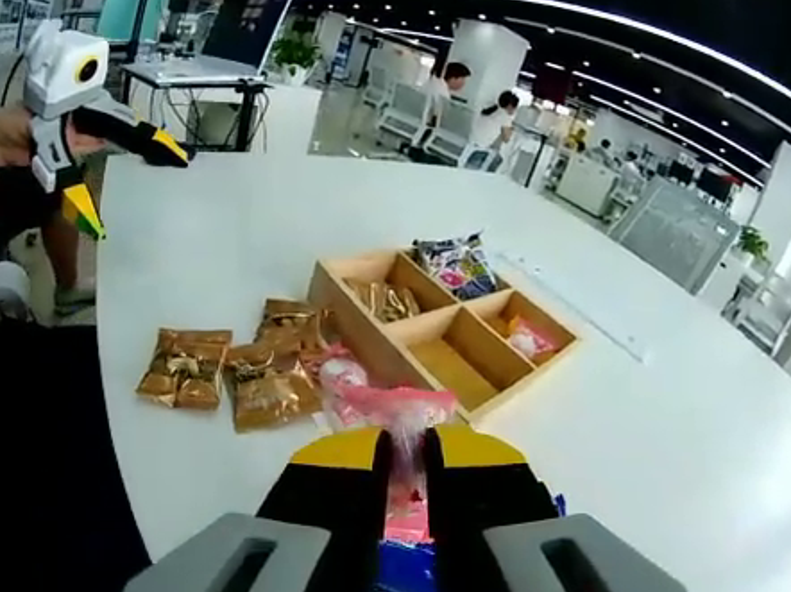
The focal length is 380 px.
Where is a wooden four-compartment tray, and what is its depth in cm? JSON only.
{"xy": [453, 347], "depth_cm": 35.7}
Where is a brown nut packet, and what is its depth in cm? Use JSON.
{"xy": [183, 378], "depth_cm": 22.1}
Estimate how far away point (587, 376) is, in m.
0.39
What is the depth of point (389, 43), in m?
5.10
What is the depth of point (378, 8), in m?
5.07
